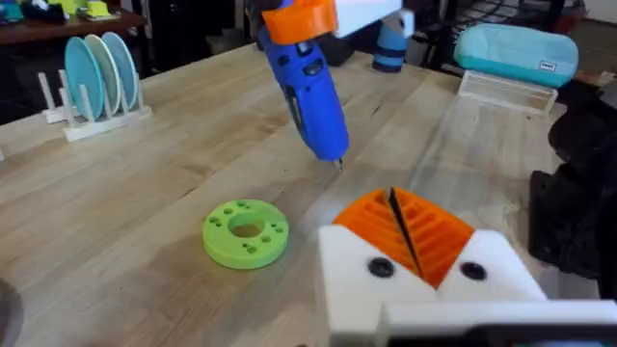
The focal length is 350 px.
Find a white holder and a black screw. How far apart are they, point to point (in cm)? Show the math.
White holder: at (513, 94), depth ≈ 75.1 cm
Black screw: at (380, 265), depth ≈ 11.4 cm
Gap in the image plane ≈ 46.7 cm
Depth gap = 75.1 − 11.4 = 63.7 cm
Total distance = √(gap in the image plane² + depth gap²) = √(46.7² + 63.7²) = 79.0 cm
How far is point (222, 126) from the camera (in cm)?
56.9
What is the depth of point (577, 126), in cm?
36.2
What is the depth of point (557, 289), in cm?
36.4
